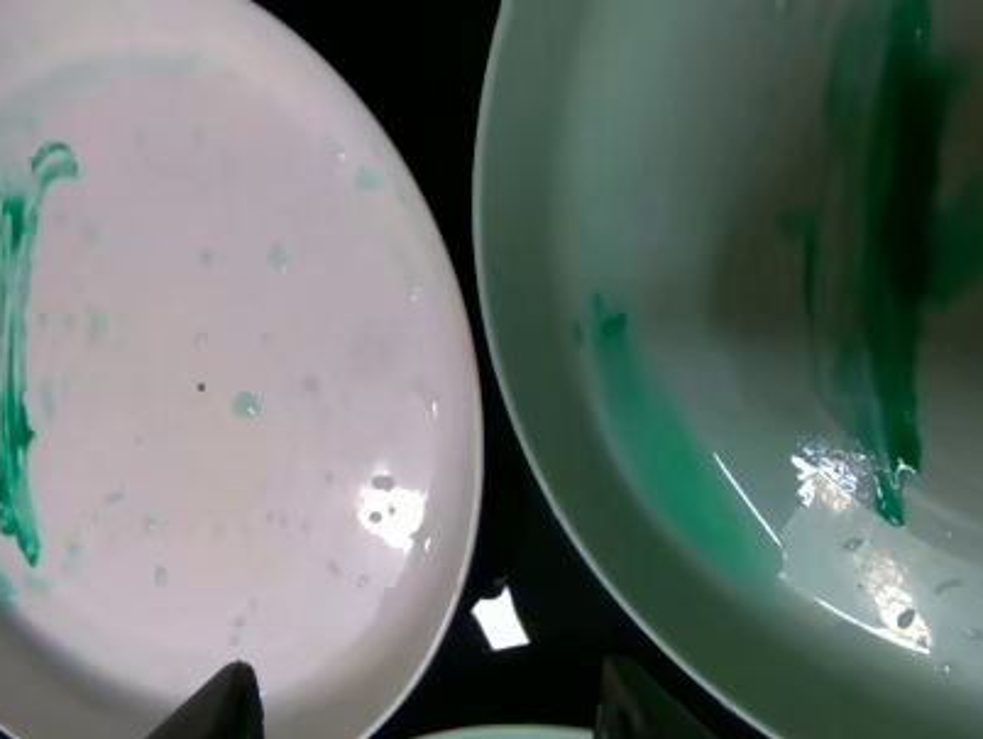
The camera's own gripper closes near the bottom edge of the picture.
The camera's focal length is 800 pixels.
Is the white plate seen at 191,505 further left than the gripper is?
Yes.

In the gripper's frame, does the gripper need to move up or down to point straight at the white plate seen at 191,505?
Down.

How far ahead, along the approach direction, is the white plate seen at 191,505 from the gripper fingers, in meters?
0.091 meters.

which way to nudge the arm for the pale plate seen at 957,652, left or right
Right.

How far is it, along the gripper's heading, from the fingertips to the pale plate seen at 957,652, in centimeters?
3.0 centimeters.

